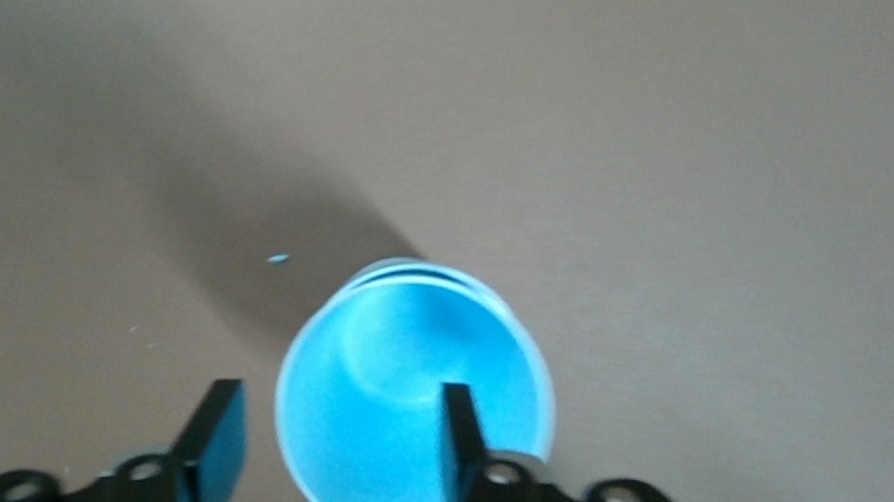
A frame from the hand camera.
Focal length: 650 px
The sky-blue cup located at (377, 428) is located 113 millimeters from the end effector's fingertips.
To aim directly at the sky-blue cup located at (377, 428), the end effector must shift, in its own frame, down.
